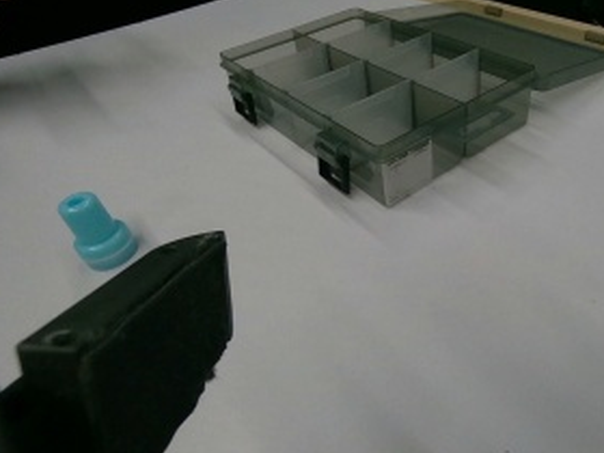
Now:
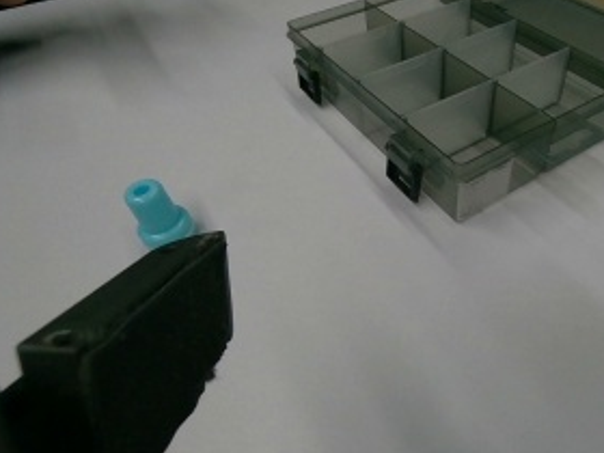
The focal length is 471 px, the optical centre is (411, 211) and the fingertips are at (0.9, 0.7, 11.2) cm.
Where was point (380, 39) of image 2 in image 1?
[308, 60]
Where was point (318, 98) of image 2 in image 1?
[253, 118]
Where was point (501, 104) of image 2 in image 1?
[421, 101]
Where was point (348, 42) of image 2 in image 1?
[278, 63]
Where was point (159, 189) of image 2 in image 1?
[93, 200]
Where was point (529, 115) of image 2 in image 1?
[448, 109]
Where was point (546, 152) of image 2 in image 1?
[463, 133]
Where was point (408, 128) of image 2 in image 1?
[334, 125]
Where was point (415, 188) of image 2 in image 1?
[345, 181]
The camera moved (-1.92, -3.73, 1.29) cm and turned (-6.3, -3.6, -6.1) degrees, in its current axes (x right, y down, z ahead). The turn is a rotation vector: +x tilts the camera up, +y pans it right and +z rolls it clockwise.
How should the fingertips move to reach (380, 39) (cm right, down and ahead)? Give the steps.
Same point in image 1: (308, 60)
Lens distortion: small
Corrected for the turn = (308, 60) rotated by (6.3, 3.6, 6.1) degrees = (355, -6)
Parallax in y = -6 - 39 = -45 px
Pixels from centre = -6 - 211 = -217 px
Depth = (focal length * move down - pixels from centre * move ahead) / parallax = (471 * (-3.73) - (-217) * 1.29) / (-45) = (-1756.83 - (-279.93)) / (-45) = -1476.9 / (-45) = 32.8 cm
Right of the camera = (x - centre x) * depth / focal length = (380 - 411) * 32.8 / 471 = -2.2 cm
Down from the camera = (y - centre y) * depth / focal length = (39 - 211) * 32.8 / 471 = -12.0 cm
From the fingertips = (right, down, depth) - fingertips = (-2.2, -12.0, 32.8) - (0.9, 0.7, 11.2) = (-3.1, -12.7, 21.6) cm
Would closing now pinch that exact spot? no
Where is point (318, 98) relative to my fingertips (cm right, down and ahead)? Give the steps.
Same point in image 1: (253, 118)
Lens distortion: small
Corrected for the turn = (253, 118) rotated by (6.3, 3.6, 6.1) degrees = (295, 50)
Parallax in y = 50 - 98 = -48 px
Pixels from centre = 50 - 211 = -161 px
Depth = (focal length * move down - pixels from centre * move ahead) / parallax = (471 * (-3.73) - (-161) * 1.29) / (-48) = (-1756.83 - (-207.69)) / (-48) = -1549.14 / (-48) = 32.3 cm
Right of the camera = (x - centre x) * depth / focal length = (318 - 411) * 32.3 / 471 = -6.4 cm
Down from the camera = (y - centre y) * depth / focal length = (98 - 211) * 32.3 / 471 = -7.7 cm
From the fingertips = (right, down, depth) - fingertips = (-6.4, -7.7, 32.3) - (0.9, 0.7, 11.2) = (-7.3, -8.4, 21.1) cm
Would closing now pinch that exact spot? no
